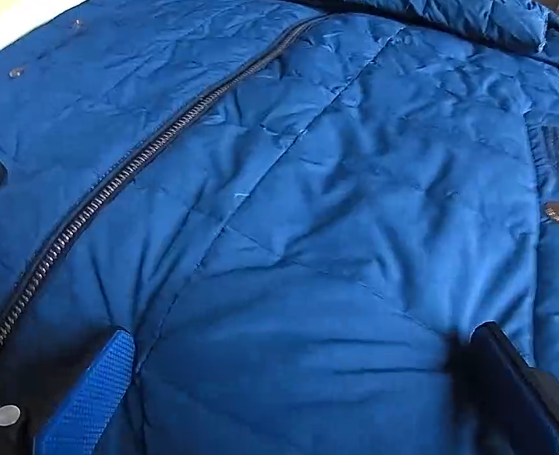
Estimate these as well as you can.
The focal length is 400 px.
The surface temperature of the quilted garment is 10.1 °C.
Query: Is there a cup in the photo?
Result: No, there is no cup in view.
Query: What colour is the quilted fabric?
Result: The quilted fabric is blue.
Query: Is point 23,380 or is point 461,243 the farther one from the camera?
Result: As for point 23,380 and point 461,243, the farther away is point 461,243.
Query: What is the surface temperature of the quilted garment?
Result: 10.1 °C
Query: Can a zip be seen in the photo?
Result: Yes, a zip runs along the left side.
Query: I need to know: is point 281,354 nearer the camera than the big blue quilted jacket seen at 302,193 is?
Result: yes
